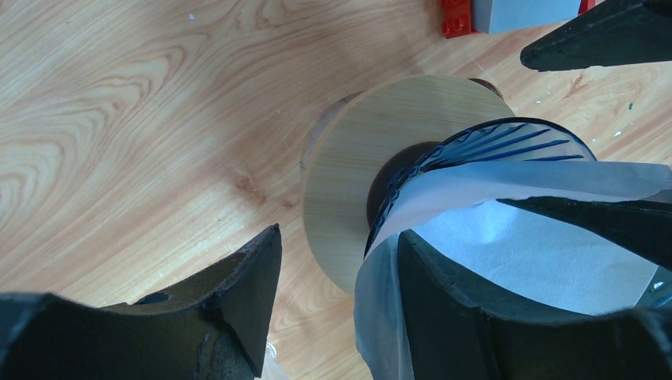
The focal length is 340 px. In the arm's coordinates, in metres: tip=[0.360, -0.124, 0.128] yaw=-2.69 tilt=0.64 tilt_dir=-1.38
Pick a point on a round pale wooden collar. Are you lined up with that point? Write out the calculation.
Round pale wooden collar: pixel (357, 167)
Going straight down, the gripper lands at: (335, 225)
Offset right in the image ≈ 0.010 m
Offset up in the image ≈ 0.027 m
Image right, in the arm's axes = (cos(yaw), sin(yaw)) = (cos(-2.69), sin(-2.69)) = (-0.900, -0.436)
Image up, in the arm's axes = (-sin(yaw), cos(yaw)) = (0.436, -0.900)
Move = offset right × image right + offset up × image up = 0.010 × (-0.900, -0.436) + 0.027 × (0.436, -0.900) = (0.003, -0.029) m
New position = tip + move = (0.360, -0.124) + (0.003, -0.029) = (0.363, -0.153) m
Length of the move = √(0.003² + (-0.029)²) = 0.029 m
Lined up (within 0.02 m)? 0.029 ≥ 0.02, so no
